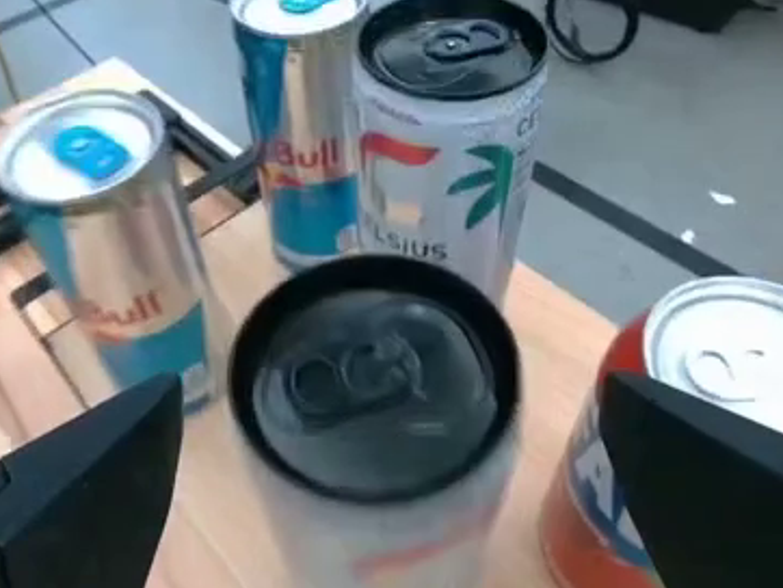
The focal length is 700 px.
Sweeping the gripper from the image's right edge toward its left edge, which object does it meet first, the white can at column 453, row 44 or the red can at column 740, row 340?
the red can
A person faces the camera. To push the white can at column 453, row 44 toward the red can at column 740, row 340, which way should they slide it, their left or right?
left
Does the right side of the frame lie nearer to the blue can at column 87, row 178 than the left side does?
no
